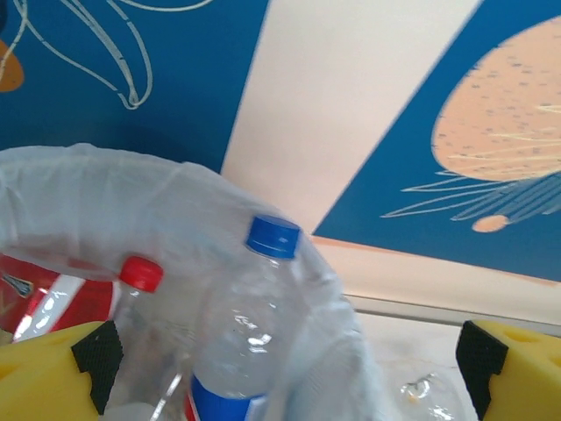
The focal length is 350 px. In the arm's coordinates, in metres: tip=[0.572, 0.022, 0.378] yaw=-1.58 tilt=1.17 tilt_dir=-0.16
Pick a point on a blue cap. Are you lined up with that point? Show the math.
Blue cap: at (273, 236)
Where the gripper would land, going straight down: (209, 417)
Offset right in the picture: about 0.014 m
Offset up in the picture: about 0.078 m
Picture right, in the arm's axes = (cos(yaw), sin(yaw)) = (cos(-1.58), sin(-1.58)) = (-0.009, -1.000)
Picture up, in the arm's axes = (-sin(yaw), cos(yaw)) = (1.000, -0.009)
Move = offset right * picture right + offset up * picture up = 0.014 * (-0.009, -1.000) + 0.078 * (1.000, -0.009) = (0.078, -0.015) m
Goal = tip + move = (0.572, 0.022) + (0.078, -0.015) = (0.650, 0.007) m
Distance to move = sqrt(0.078^2 + (-0.015)^2) = 0.079 m
Lined up (within 0.02 m)? 0.079 >= 0.02, so no
